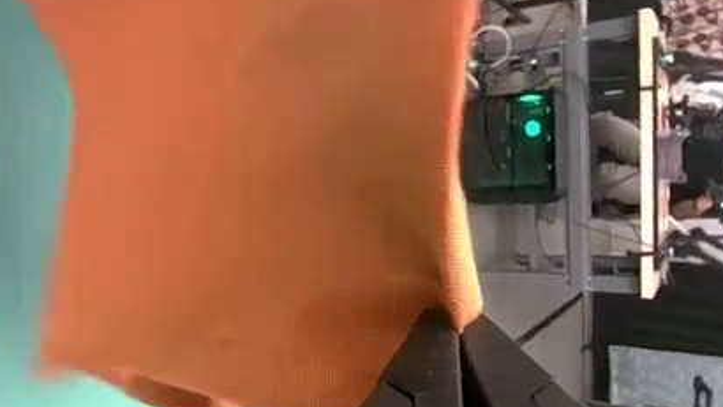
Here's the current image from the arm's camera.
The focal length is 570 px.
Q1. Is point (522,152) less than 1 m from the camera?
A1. no

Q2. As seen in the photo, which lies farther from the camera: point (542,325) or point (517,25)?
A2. point (542,325)

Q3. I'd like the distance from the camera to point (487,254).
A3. 2.85 m

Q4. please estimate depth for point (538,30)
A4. 2.70 m

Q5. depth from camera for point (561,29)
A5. 2.63 m

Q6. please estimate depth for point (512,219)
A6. 3.08 m

